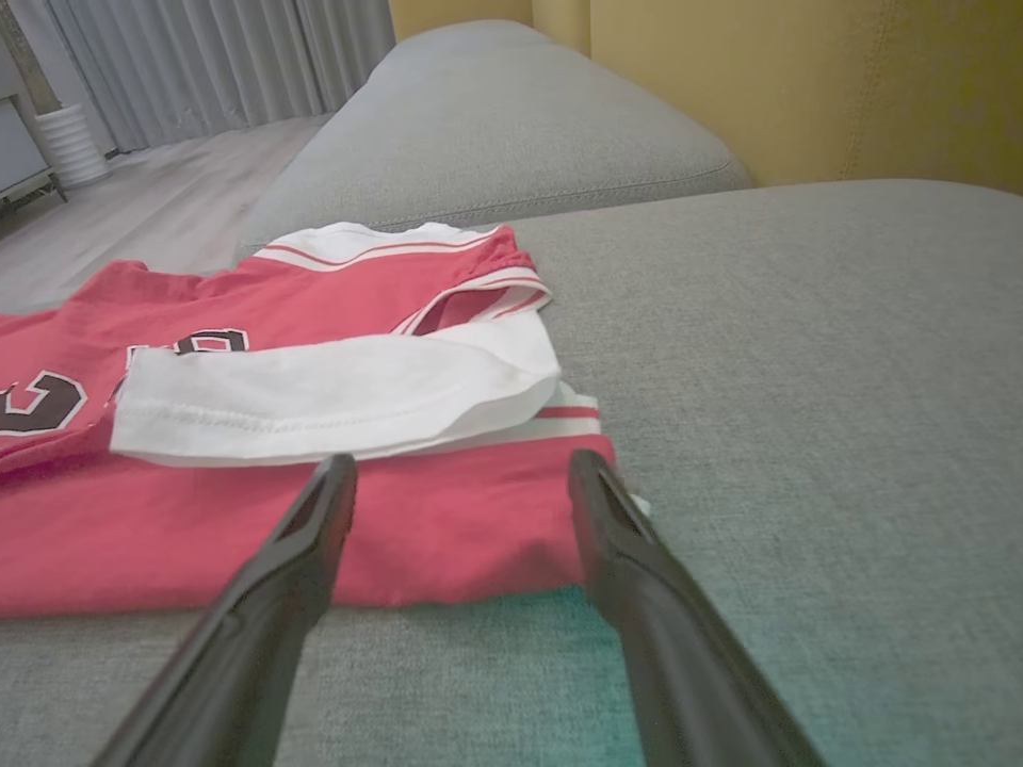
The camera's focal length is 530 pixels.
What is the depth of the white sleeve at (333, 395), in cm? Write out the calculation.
True span ~ 12.9 cm
Endpoints: (114, 417), (559, 374)
Span in pixels = sqrt((559 - 114)**2 + (417 - 374)**2) = 447 px
Distance from the camera = focal length * true span / span in pixels = 530 * 12.9 / 447 = 15.3 cm
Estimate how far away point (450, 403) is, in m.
0.151
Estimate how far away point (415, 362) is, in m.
0.167
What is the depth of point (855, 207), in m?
0.293
